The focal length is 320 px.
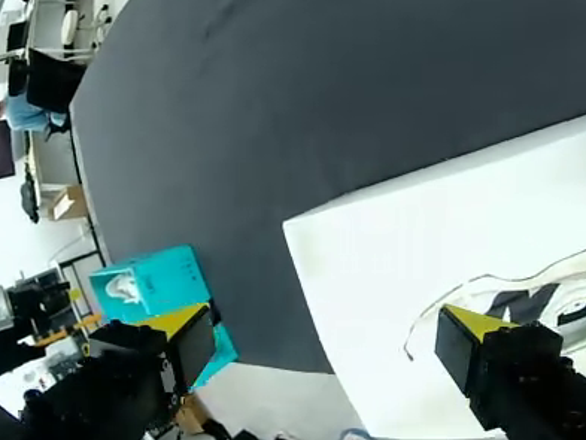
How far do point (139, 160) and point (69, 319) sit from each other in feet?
7.983

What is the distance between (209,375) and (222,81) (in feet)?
1.934

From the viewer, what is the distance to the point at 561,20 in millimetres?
194

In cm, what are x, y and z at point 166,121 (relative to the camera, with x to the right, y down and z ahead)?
(-27.3, -20.1, 60.6)

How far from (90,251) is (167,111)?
3081 millimetres

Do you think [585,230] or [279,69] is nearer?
[585,230]

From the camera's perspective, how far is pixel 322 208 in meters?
0.324

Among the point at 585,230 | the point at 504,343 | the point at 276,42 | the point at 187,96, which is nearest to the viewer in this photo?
the point at 504,343

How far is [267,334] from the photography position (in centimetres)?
60.3

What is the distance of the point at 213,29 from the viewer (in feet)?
1.537

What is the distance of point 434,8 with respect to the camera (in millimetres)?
277

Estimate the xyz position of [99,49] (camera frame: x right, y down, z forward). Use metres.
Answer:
(-0.642, -0.517, 0.761)

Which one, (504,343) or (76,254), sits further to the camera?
(76,254)

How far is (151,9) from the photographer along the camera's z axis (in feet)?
1.843

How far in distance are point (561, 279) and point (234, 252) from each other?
20.45 inches

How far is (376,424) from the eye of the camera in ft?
1.054

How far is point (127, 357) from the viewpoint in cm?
7.0

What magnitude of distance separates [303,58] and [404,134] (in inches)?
6.96

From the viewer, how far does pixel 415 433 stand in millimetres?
295

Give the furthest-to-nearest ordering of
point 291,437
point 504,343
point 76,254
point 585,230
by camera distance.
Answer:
1. point 76,254
2. point 291,437
3. point 585,230
4. point 504,343

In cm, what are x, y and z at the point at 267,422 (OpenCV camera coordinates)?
(-25.9, 173.9, 229.3)

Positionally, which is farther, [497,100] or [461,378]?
[497,100]

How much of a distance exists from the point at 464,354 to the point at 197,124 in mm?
566
